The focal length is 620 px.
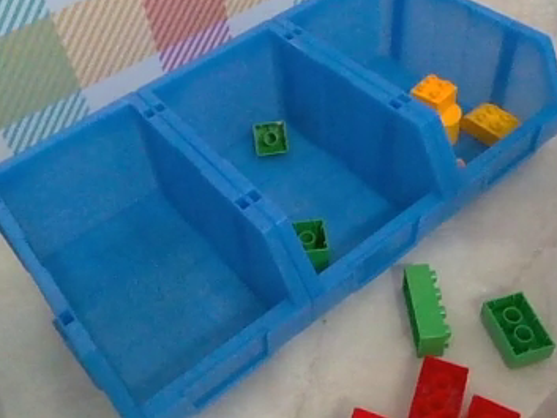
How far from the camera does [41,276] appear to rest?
425 mm

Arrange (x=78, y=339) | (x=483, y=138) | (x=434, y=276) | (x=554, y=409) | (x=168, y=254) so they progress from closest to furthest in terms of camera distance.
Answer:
(x=78, y=339) < (x=554, y=409) < (x=434, y=276) < (x=168, y=254) < (x=483, y=138)

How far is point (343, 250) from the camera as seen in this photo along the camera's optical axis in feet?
1.788

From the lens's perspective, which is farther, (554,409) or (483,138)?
(483,138)

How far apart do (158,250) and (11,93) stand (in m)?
0.200

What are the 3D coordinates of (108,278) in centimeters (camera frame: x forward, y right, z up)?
(54.8, -15.1, -6.1)

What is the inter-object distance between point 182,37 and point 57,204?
225 millimetres

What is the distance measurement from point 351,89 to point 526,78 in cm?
17.1

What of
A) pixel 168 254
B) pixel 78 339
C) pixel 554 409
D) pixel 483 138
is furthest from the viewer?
pixel 483 138

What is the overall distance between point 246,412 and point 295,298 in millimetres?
93

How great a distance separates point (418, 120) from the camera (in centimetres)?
48.0

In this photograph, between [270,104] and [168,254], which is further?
[270,104]

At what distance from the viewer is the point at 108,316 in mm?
525

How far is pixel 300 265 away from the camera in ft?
1.461

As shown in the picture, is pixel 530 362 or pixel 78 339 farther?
pixel 530 362

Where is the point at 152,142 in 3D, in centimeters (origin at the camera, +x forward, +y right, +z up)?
(53.9, -11.1, 5.8)

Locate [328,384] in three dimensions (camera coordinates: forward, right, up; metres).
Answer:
(0.472, 0.037, -0.130)

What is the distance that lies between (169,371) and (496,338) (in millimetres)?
250

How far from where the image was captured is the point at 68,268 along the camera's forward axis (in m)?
0.557

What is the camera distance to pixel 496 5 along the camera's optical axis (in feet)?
2.507

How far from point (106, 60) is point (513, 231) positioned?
41.4cm

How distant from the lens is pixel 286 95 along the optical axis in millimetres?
619

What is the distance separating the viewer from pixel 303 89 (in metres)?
0.587
